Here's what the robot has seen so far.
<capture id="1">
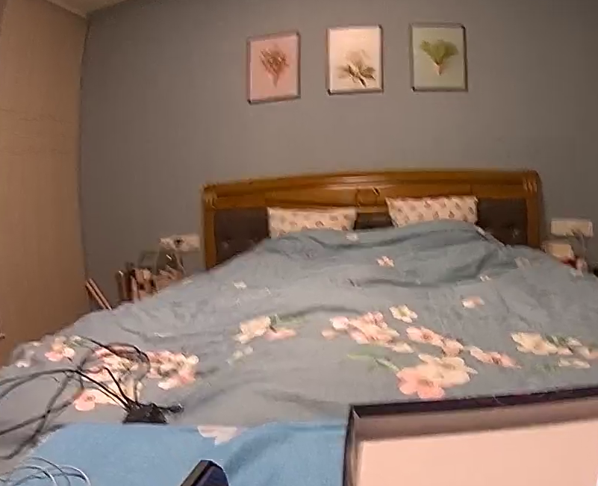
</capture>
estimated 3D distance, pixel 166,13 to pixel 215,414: 2.76 m.
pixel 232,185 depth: 2.56 m.
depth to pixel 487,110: 2.29 m.
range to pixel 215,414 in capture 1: 0.59 m.
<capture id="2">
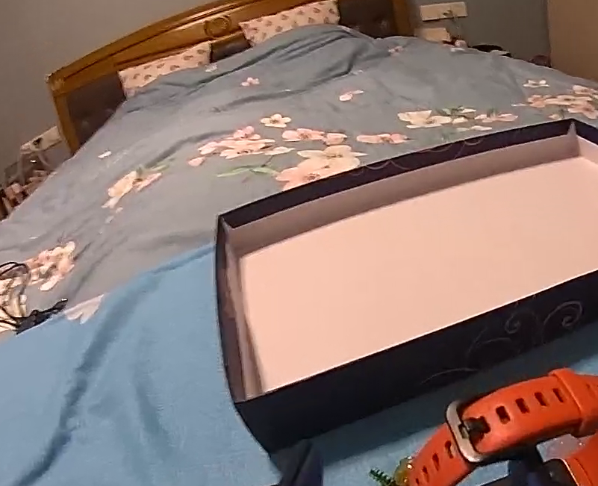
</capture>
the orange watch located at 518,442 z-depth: 0.09 m.
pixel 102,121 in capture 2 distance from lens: 2.12 m.
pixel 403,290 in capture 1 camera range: 1.33 m.
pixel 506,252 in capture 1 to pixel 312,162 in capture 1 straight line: 1.14 m.
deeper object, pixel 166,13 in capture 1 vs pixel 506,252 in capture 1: Pixel 166,13 in capture 1.
